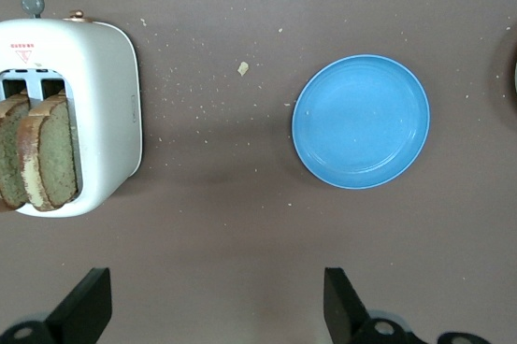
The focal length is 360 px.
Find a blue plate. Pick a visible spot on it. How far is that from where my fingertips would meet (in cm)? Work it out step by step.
Where the fingertips would meet: pixel (218, 275), depth ≈ 16.4 cm
Blue plate: pixel (362, 111), depth ≈ 53.6 cm
Forward = object depth − fingertip depth = 53.6 − 16.4 = 37.2 cm
Right of the fingertips ≈ 18.9 cm
Down from the fingertips ≈ -10.2 cm
Distance = √(forward² + right² + down²) = √(37.2² + 18.9² + (-10.2)²) = 43.0 cm
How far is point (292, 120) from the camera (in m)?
0.55
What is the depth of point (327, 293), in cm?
14.3
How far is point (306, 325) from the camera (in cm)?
63.8
